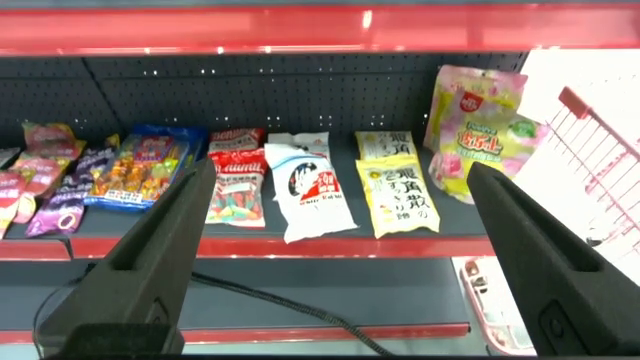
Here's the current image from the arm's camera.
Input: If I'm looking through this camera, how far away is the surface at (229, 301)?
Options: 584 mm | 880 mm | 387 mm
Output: 880 mm
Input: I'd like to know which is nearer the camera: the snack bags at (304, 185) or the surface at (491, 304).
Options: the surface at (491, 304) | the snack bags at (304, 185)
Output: the snack bags at (304, 185)
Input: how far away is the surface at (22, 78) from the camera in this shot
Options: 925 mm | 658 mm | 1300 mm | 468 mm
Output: 658 mm
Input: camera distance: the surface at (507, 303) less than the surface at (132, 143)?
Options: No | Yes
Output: No
